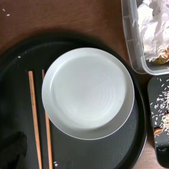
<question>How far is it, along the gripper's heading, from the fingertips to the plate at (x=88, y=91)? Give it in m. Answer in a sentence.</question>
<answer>To be level with the plate at (x=88, y=91), the gripper must still advance 0.218 metres.</answer>
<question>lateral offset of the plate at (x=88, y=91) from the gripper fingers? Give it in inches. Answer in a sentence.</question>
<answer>Lining my fingers up with the plate at (x=88, y=91) takes a sideways move of 0.9 inches to the left.</answer>
